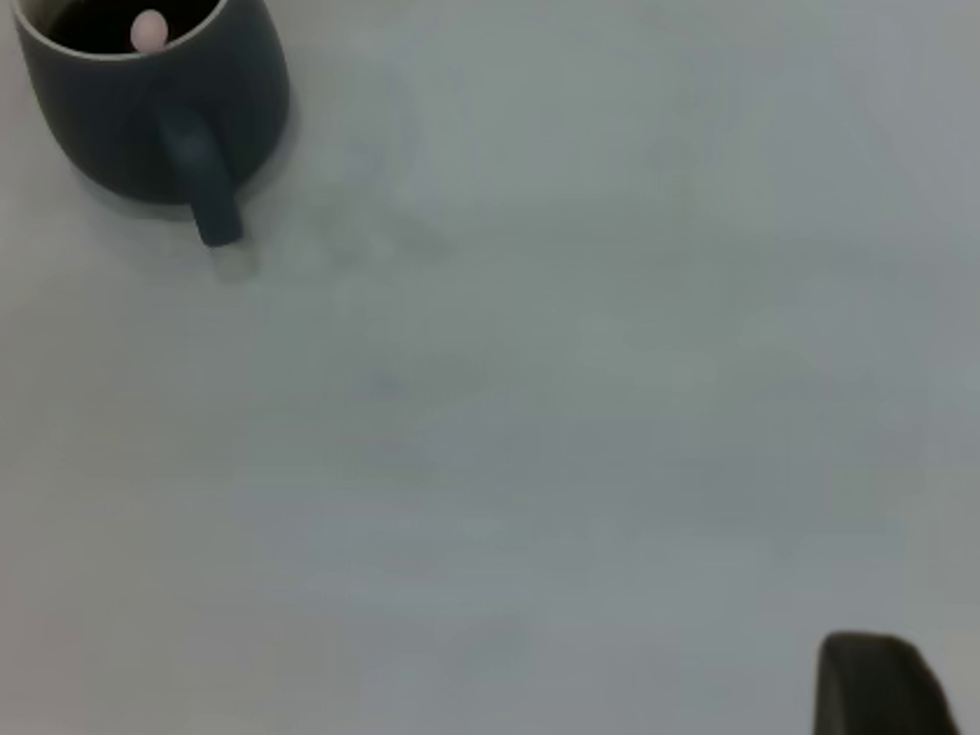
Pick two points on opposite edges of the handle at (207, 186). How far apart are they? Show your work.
Physical size ≈ 5.9 cm
Endpoints: (171, 99), (230, 241)
Apparent size = √((230 − 171)² + (241 − 99)²) = 154 px
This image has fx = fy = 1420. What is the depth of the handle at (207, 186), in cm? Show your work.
Depth = focal length × physical size ÷ apparent size = 1420 × 5.9 ÷ 154 = 54.4 cm
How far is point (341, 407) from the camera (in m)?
0.527
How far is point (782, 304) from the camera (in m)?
0.549
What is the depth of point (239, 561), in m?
0.497
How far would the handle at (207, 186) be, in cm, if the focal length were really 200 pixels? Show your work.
Depth = focal length × physical size ÷ apparent size = 200 × 5.9 ÷ 154 = 7.7 cm
